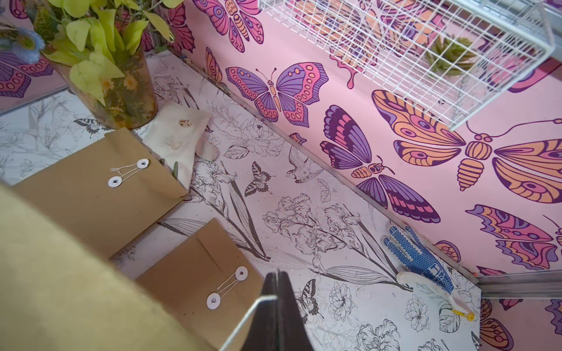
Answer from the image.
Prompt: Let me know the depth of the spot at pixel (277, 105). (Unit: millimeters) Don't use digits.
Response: Five hundred seventy-one millimetres

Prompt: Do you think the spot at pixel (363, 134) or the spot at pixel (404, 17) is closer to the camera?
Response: The spot at pixel (404, 17)

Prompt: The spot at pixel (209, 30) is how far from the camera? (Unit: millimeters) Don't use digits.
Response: Five hundred fifty-five millimetres

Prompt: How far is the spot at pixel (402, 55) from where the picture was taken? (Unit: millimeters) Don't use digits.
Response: Three hundred forty-one millimetres

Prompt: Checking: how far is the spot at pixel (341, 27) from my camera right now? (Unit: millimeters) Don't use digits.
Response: Three hundred sixty-nine millimetres

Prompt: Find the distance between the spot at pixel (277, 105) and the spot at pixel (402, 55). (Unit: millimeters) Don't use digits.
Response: Three hundred sixteen millimetres

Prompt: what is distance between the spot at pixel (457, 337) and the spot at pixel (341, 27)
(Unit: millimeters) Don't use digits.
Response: Six hundred forty-five millimetres

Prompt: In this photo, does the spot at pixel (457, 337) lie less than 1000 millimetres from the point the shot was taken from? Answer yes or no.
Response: Yes

